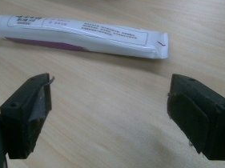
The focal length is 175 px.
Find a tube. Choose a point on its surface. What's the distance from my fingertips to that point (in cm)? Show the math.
Where the fingertips would meet: at (107, 81), depth ≈ 11.2 cm
Tube: at (78, 35), depth ≈ 16.8 cm
Ahead = object depth - fingertip depth = 16.8 - 11.2 = 5.6 cm
Right of the fingertips ≈ -2.3 cm
Down from the fingertips ≈ -4.1 cm
Straight-line distance = √(ahead² + right² + down²) = √(5.6² + (-2.3)² + (-4.1)²) = 7.3 cm
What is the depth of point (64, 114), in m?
0.149
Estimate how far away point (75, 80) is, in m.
0.168
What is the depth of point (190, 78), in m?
0.085
